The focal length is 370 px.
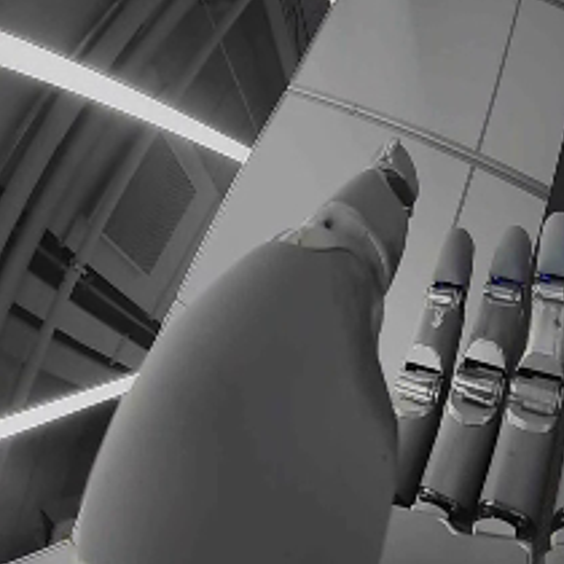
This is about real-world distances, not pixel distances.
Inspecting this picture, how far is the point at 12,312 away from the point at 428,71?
8.424 feet

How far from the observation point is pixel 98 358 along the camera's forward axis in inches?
109.48

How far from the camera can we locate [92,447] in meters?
2.911

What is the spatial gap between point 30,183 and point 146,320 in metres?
1.627

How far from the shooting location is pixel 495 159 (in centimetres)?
108.6

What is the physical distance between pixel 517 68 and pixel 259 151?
104.7 cm

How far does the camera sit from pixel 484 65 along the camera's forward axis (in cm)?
118.2

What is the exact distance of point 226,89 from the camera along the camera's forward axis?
2804mm

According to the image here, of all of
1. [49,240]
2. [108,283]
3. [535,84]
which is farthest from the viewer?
[108,283]

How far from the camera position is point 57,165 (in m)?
1.807

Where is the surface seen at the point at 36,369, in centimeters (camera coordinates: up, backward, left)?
(-40.3, -195.6, 149.6)

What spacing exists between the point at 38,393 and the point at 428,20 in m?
3.038

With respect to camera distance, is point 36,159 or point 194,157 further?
point 194,157

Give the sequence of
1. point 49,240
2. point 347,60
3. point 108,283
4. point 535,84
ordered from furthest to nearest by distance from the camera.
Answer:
point 108,283 → point 49,240 → point 347,60 → point 535,84

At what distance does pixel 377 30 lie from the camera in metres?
1.378

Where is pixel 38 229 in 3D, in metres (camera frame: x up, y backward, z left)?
(0.230, -1.801, 1.341)

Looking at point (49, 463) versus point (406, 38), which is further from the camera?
point (49, 463)

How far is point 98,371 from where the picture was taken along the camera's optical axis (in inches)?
110.01

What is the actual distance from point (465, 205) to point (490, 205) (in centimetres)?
8.3

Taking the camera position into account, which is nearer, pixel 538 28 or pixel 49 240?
pixel 538 28

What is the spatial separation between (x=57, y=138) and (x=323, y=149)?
4.394ft

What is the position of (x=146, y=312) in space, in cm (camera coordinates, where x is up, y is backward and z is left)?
(-20.9, -310.6, 118.4)

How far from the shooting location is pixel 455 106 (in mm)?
1182
